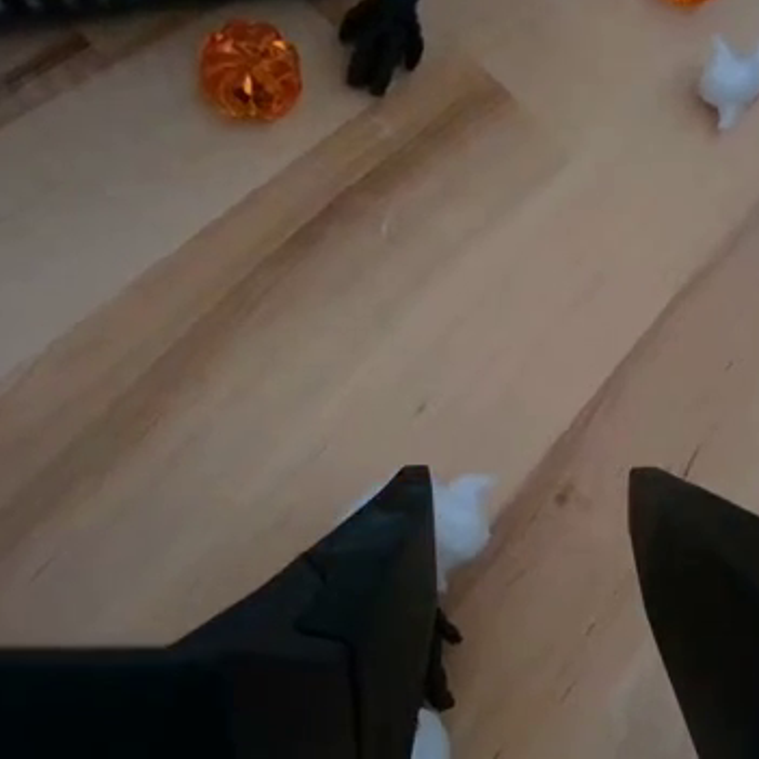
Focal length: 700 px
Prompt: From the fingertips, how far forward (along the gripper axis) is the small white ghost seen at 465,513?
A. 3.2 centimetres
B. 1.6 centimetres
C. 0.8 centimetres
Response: A.

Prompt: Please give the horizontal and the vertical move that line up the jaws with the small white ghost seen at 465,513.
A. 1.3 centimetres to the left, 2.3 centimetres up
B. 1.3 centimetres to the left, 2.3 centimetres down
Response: B.

